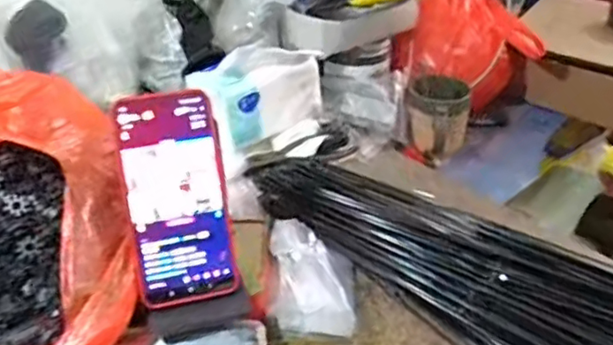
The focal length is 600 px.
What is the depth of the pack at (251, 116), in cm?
73.7
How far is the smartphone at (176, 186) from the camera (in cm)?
47.5
